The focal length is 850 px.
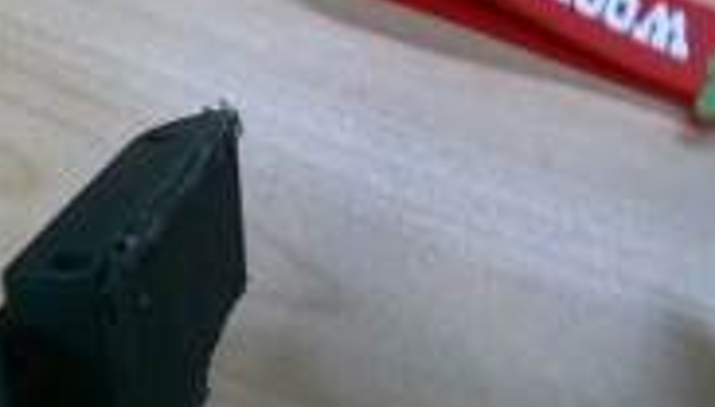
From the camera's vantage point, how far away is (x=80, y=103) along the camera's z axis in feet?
0.438

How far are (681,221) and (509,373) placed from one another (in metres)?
0.034

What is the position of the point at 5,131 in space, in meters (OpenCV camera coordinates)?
(-0.052, -0.011, 0.132)

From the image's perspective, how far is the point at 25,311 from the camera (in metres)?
0.069

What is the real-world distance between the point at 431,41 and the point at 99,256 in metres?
0.079

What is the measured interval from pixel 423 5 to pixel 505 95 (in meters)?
0.021

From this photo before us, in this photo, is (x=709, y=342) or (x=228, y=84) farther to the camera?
(x=228, y=84)

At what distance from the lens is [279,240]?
0.399 ft

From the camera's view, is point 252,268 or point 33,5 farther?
point 33,5

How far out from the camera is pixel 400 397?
0.111m

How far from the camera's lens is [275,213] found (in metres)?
0.124

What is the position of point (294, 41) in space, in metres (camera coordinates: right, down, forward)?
(-0.010, -0.026, 0.136)

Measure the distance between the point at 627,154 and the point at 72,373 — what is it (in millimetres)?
85

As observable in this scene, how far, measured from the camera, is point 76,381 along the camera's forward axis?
70mm

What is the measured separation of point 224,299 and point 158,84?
0.046 metres

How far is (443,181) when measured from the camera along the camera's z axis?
0.124 meters

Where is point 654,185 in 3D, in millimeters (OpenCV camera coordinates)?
(44, -3, 121)

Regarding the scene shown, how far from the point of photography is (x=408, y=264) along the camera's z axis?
0.119 metres

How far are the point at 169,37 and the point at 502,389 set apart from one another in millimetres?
75

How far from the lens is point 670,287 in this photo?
0.115m
